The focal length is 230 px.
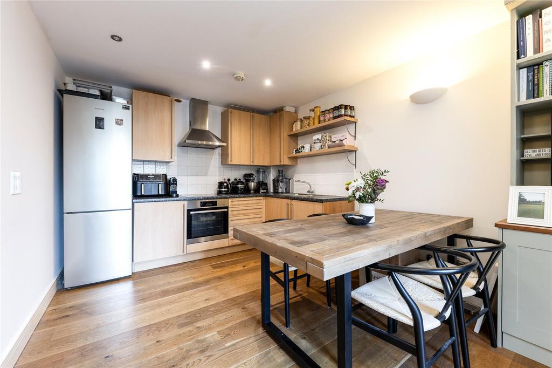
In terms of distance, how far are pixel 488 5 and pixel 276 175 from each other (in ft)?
11.3

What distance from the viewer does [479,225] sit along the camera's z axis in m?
2.05

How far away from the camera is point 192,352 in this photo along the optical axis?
1.52 m

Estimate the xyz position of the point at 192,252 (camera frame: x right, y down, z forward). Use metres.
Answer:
(-1.15, 0.94, 3.23)

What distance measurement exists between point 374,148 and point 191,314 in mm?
2638

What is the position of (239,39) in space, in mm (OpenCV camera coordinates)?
(-338, -1319, 2148)

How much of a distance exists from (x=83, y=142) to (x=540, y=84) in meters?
3.85

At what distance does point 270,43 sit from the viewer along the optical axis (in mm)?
2217

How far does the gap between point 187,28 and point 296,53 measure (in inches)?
40.8

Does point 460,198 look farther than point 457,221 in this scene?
Yes

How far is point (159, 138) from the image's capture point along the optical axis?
125 inches

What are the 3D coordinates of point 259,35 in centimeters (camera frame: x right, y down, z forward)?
(-15, -132, 209)

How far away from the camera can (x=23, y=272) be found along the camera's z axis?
1613 mm

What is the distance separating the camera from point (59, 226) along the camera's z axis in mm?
2512

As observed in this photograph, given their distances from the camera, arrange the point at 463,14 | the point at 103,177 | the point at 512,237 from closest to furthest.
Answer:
1. the point at 512,237
2. the point at 463,14
3. the point at 103,177

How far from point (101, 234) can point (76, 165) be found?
2.53 feet

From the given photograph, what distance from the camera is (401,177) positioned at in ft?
8.66

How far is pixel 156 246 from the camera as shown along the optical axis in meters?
2.96

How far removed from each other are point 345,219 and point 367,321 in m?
0.86

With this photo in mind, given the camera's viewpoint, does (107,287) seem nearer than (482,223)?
No

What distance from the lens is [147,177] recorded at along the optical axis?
130 inches

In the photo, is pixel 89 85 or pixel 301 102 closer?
pixel 89 85

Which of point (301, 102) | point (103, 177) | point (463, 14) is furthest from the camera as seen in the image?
point (301, 102)
